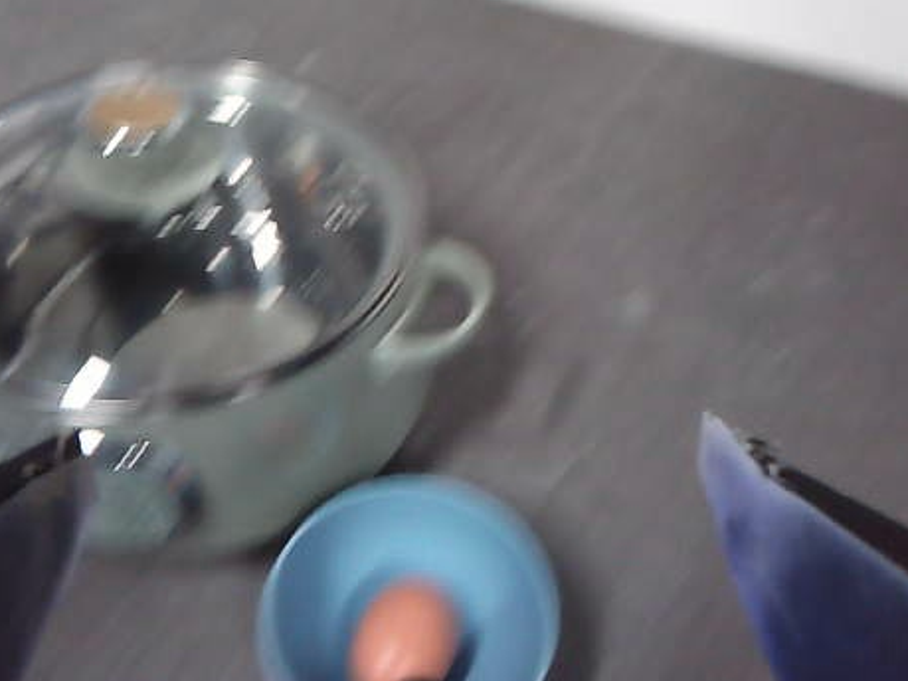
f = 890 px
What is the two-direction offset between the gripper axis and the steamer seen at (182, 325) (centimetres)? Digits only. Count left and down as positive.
[+13.0, +14.2]
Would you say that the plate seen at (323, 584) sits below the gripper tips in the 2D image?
yes
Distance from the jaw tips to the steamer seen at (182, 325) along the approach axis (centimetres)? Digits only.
36.6
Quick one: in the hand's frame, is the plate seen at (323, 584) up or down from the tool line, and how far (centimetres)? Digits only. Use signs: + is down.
+20.4
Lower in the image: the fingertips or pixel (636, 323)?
the fingertips
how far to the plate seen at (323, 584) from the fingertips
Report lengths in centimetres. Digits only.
29.8
